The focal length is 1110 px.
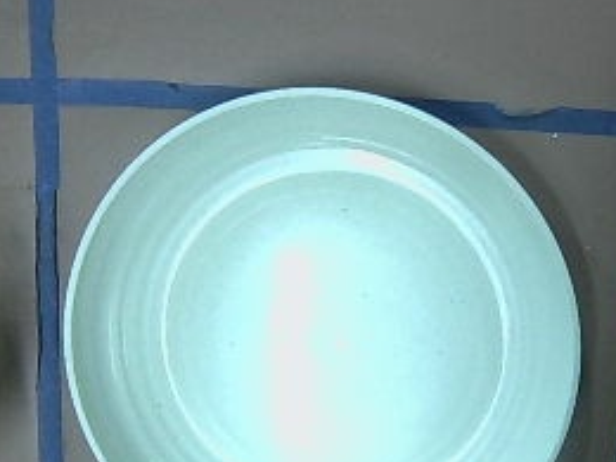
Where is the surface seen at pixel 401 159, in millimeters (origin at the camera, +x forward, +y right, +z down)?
(425, 36, -27)

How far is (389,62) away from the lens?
1.421 ft

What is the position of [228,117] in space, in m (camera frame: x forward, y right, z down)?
(0.424, -0.028, -0.041)

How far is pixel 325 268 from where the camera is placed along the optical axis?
0.441 meters

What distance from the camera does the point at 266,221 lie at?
1.453ft

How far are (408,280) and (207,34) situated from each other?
0.397 ft

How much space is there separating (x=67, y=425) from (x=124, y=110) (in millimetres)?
131

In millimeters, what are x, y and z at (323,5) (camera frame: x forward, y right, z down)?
(435, 7, -85)

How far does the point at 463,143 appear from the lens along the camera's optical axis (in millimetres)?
406

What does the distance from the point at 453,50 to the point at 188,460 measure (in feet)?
0.636

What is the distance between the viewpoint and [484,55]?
0.426 metres

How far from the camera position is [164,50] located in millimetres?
449

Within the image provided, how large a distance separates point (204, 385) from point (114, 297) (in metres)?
0.049

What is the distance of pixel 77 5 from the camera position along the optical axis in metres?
0.453

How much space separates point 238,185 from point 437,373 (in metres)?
0.106

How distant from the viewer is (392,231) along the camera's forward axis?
43.4 centimetres

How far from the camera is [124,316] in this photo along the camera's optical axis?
0.450 m

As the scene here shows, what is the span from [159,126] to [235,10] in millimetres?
54
